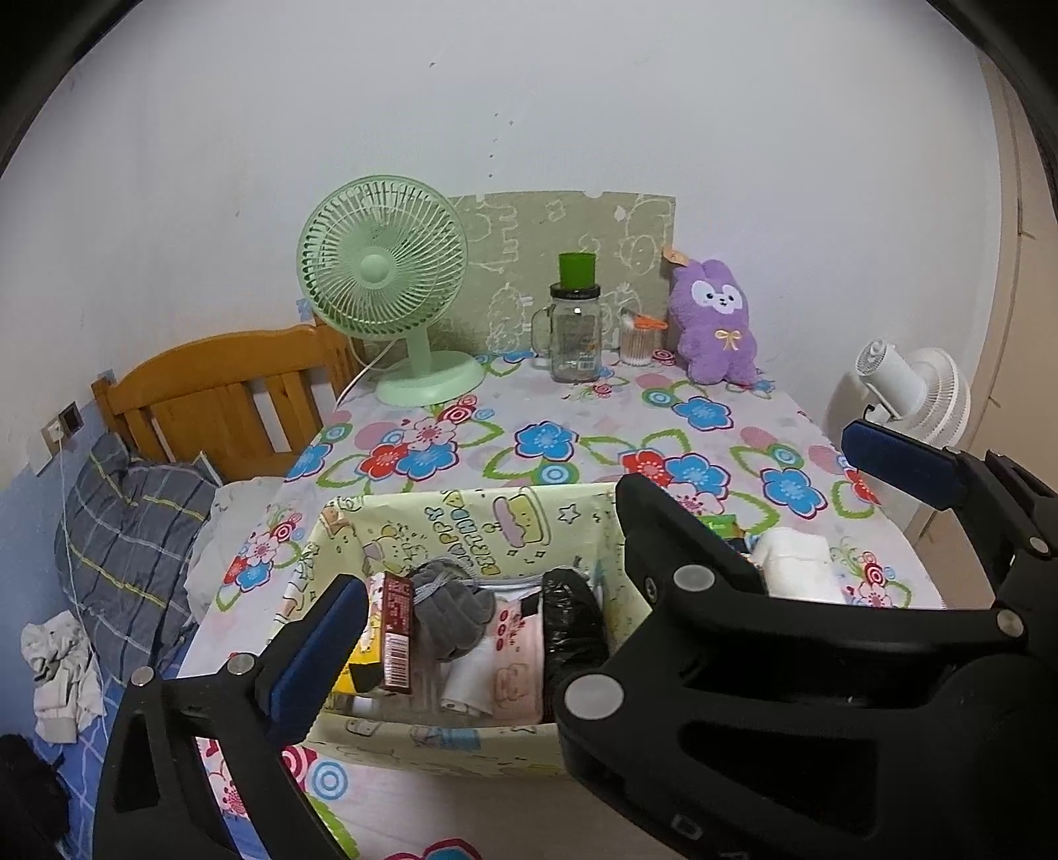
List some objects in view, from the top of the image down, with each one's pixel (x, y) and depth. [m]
- green electric fan: [381, 257]; 0.394 m
- glass jar: [568, 332]; 0.546 m
- cotton swab container: [640, 335]; 0.603 m
- purple plush toy: [717, 343]; 0.551 m
- yellow storage bin: [518, 532]; 0.263 m
- gray cloth bundle: [452, 614]; 0.237 m
- pink pouch: [516, 626]; 0.242 m
- yellow and brown box: [379, 661]; 0.191 m

